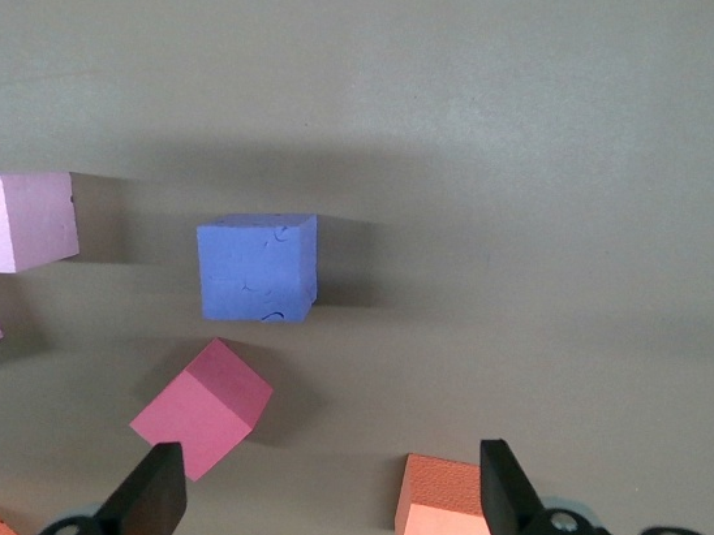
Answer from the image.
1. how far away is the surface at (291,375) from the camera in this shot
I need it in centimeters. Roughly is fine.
Approximately 38 centimeters.
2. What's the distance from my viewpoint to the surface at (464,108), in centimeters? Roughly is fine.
Approximately 33 centimeters.
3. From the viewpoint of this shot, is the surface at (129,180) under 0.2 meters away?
No.
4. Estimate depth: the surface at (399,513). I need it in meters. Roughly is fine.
Approximately 0.38 meters.
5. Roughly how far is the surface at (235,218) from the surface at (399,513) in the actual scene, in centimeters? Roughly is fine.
Approximately 25 centimeters.
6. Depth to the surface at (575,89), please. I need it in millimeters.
Approximately 321 millimeters.
